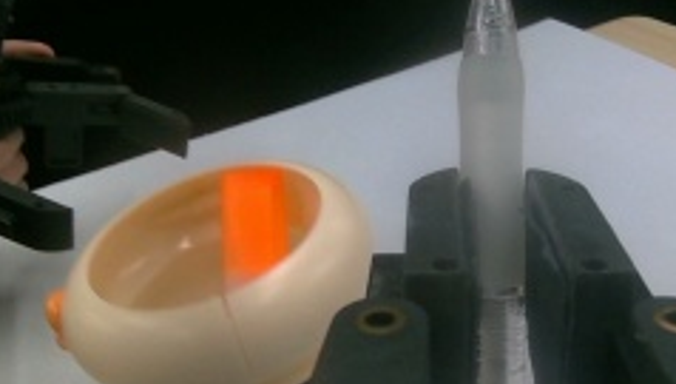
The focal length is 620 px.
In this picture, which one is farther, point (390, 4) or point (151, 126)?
point (390, 4)

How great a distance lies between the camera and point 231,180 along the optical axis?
246 millimetres

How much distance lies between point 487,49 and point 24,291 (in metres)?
0.38

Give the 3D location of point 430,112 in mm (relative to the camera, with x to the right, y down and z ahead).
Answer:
(71, -60, 462)

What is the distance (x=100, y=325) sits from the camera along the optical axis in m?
0.19

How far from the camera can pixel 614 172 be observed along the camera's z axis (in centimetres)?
34.4

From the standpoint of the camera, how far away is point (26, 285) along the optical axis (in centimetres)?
40.0

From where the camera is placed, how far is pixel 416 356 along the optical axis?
64mm

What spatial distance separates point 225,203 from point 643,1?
1.07 m

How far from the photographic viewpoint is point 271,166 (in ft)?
0.79

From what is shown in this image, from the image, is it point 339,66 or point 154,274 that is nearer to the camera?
point 154,274

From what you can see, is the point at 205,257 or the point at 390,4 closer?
the point at 205,257

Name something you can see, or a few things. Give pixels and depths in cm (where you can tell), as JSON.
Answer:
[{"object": "pot", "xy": [214, 271]}, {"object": "pen", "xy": [489, 83], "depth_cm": 8.2}]

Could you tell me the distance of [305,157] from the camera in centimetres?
45.4

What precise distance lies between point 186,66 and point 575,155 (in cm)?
60.5

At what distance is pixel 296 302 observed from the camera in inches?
7.26

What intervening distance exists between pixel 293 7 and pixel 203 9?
11.7 cm

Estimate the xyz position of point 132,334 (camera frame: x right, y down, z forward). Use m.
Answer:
(-0.056, 0.039, 0.183)
